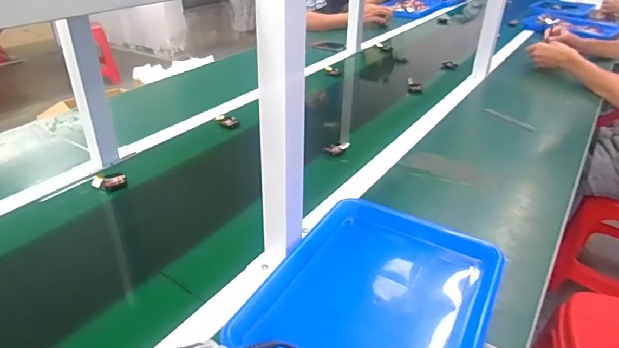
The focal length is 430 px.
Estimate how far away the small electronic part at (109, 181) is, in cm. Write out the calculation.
Edges: (91, 185), (127, 181)
Physical span ≈ 6.6 cm
Apparent span = √((127 - 91)² + (185 - 181)²) = 36 px
Distance from the camera = focal length · physical span / apparent span = 430 · 6.6 / 36 = 78.8 cm
